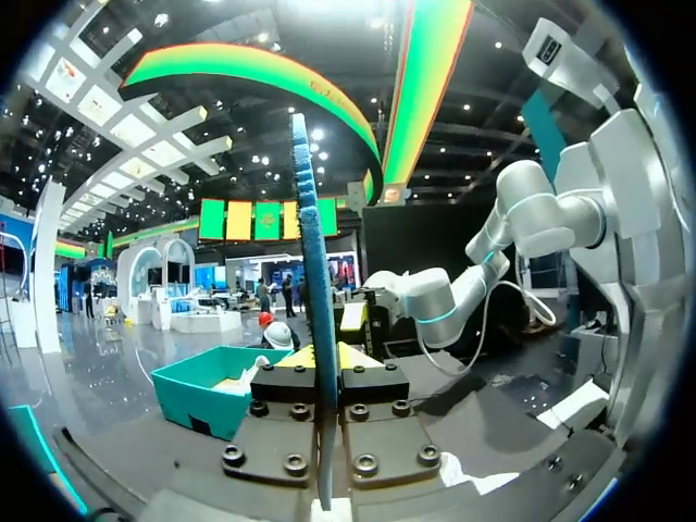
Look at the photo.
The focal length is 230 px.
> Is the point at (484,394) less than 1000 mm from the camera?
yep
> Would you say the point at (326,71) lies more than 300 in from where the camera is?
nope
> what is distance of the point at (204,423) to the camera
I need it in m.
Its depth is about 0.357 m.
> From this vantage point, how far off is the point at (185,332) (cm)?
It's 458.7 cm away.
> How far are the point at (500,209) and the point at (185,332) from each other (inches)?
About 245.4 in.
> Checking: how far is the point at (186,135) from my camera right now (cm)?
It's 417.2 cm away.
